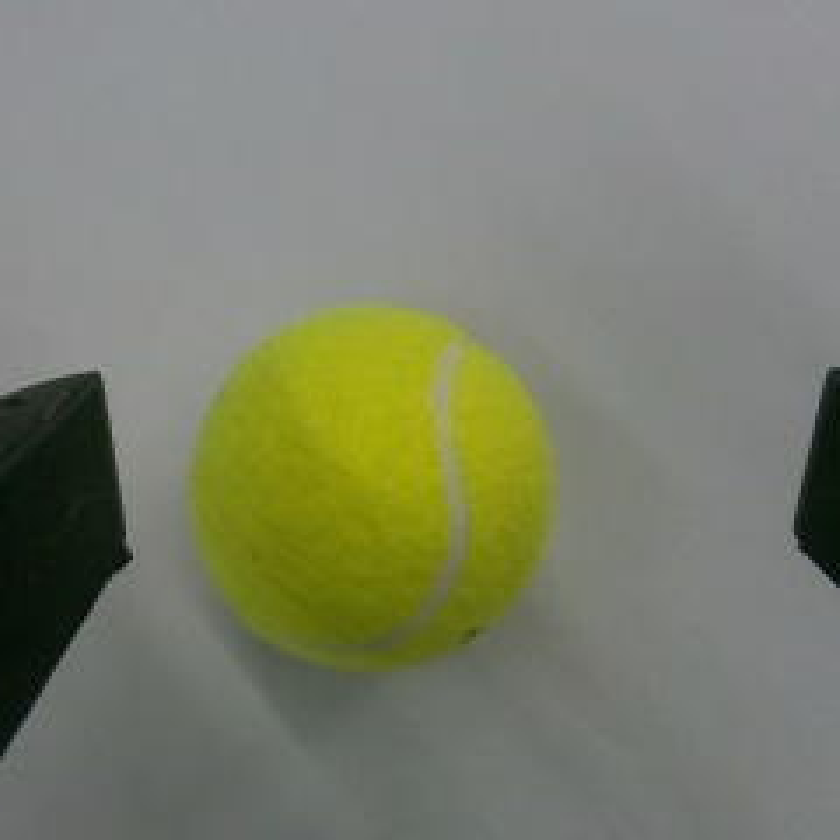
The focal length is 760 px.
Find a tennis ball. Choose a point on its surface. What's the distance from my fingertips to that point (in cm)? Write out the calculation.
Where the fingertips would meet: at (464, 478), depth ≈ 11.2 cm
Tennis ball: at (372, 484), depth ≈ 11.3 cm
Ahead = object depth - fingertip depth = 11.3 - 11.2 = 0.1 cm
Right of the fingertips ≈ -1.4 cm
Down from the fingertips ≈ 0.1 cm
Distance = √(ahead² + right² + down²) = √(0.1² + (-1.4)² + 0.1²) = 1.4 cm
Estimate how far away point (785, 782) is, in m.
0.156
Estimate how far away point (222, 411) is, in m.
0.126
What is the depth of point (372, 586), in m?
0.116
